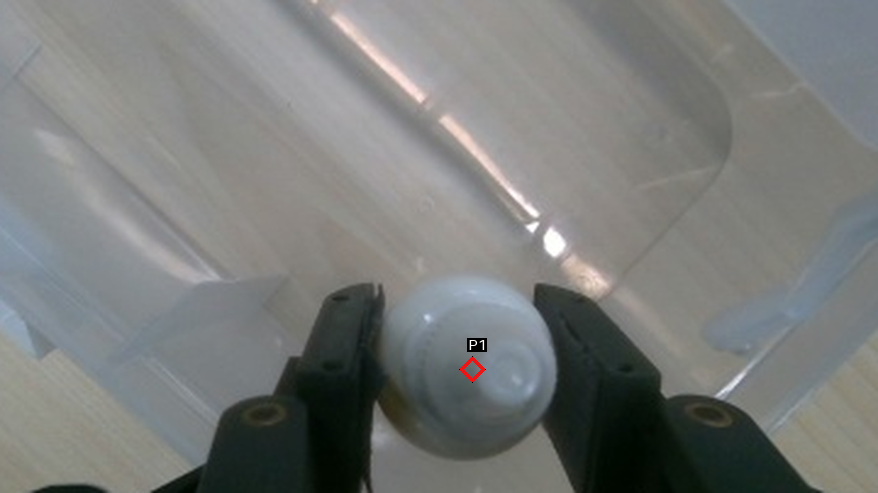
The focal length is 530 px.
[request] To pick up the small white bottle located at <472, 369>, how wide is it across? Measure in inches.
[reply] 1.1
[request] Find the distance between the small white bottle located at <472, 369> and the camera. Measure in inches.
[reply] 3.1
